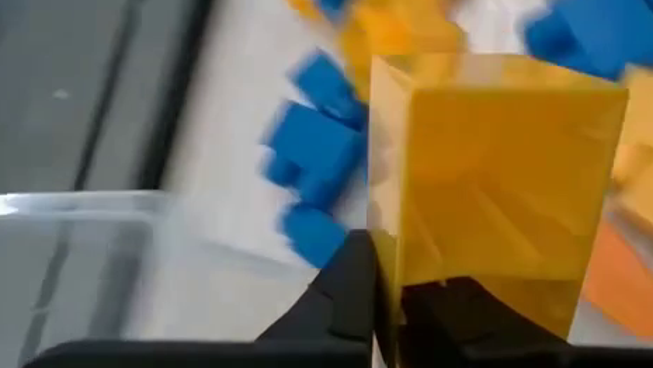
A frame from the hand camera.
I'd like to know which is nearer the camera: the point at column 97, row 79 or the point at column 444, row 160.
the point at column 444, row 160
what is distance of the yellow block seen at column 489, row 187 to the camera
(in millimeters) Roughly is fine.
74 mm
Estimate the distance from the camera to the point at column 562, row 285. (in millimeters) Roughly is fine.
81 mm
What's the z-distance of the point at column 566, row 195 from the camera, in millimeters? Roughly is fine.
75 mm
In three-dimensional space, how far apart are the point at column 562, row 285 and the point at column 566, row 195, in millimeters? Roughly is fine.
18 mm
